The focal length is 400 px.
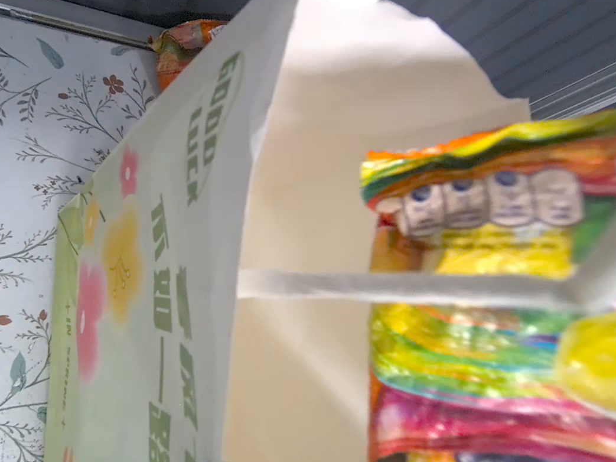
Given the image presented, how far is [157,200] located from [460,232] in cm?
7.4

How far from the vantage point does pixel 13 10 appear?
1.024 ft

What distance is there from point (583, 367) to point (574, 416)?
1.1cm

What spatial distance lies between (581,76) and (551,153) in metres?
0.73

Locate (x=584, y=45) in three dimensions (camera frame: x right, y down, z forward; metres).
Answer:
(0.332, -0.215, 0.625)

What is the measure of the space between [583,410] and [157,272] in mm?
97

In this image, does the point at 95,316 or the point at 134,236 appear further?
the point at 95,316

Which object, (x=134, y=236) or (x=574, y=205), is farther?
(x=134, y=236)

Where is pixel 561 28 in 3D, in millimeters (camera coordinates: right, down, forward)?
(285, -221, 581)

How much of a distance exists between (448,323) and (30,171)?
1.078 ft

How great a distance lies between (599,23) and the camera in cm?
59.0

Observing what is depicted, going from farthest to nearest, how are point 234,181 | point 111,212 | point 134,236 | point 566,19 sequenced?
1. point 566,19
2. point 111,212
3. point 134,236
4. point 234,181

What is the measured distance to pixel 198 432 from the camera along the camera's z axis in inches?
3.11

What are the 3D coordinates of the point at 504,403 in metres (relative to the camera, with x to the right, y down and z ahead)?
(0.039, 0.034, 0.094)

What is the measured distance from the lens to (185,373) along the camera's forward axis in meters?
0.09

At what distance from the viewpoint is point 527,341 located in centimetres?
8.8

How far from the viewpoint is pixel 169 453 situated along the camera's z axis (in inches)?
3.61

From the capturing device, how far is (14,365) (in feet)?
0.82

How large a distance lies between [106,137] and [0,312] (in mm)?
168

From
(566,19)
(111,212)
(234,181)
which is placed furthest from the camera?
(566,19)

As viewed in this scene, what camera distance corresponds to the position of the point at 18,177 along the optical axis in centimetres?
28.0

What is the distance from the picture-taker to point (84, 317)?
16.8 cm

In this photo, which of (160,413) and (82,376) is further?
(82,376)
